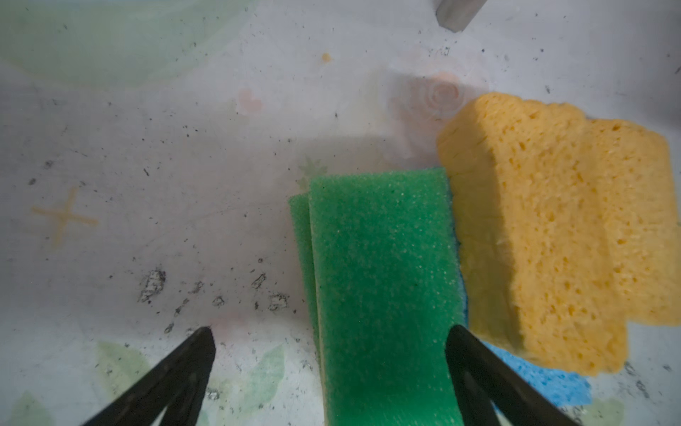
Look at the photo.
Does moving the green sponge at (386, 265) a short way to the right in the image take it farther from the yellow sponge at (514, 148)?
=> no
Working left-to-right across the frame, which of the yellow sponge at (514, 148) and the green sponge at (386, 265) gets handled last, the green sponge at (386, 265) or the yellow sponge at (514, 148)?
=> the yellow sponge
